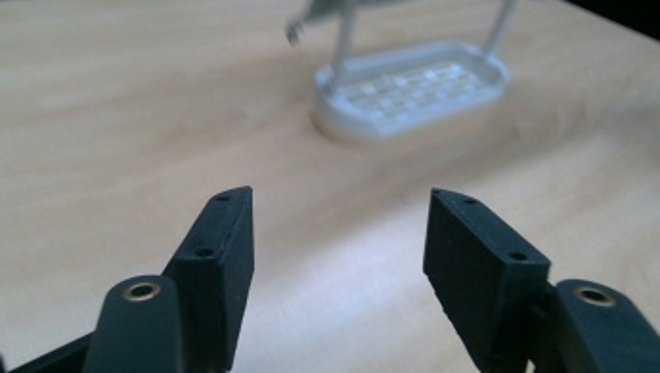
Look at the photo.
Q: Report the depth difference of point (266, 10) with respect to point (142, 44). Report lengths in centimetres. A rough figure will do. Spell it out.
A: eight centimetres
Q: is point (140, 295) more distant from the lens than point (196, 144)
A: no
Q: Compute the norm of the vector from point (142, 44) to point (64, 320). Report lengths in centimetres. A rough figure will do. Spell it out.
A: twenty-four centimetres
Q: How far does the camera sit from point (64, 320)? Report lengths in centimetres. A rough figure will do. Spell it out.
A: sixteen centimetres
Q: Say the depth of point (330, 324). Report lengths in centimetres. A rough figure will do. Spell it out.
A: eighteen centimetres
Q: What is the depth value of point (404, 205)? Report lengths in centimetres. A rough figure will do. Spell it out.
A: twenty-five centimetres
